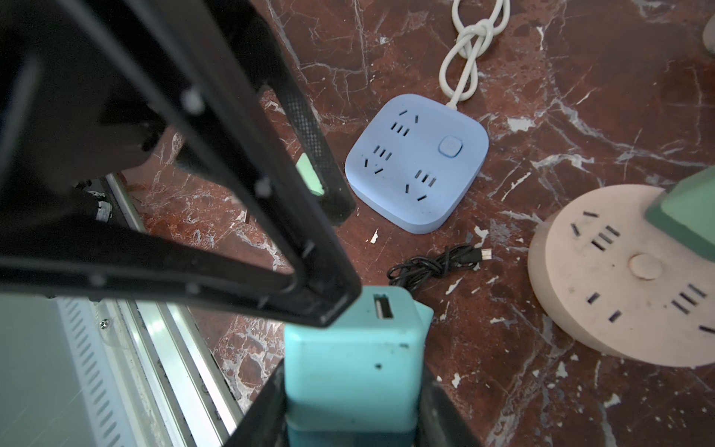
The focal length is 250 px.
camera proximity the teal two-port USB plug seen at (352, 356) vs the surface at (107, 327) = The teal two-port USB plug seen at (352, 356)
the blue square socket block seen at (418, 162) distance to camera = 20.3 cm
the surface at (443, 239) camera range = 21.2 cm
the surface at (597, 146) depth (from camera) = 20.1 cm
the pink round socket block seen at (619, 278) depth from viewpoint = 15.1 cm
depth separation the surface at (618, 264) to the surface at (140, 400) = 8.7 cm
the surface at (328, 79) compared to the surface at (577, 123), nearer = The surface at (577, 123)
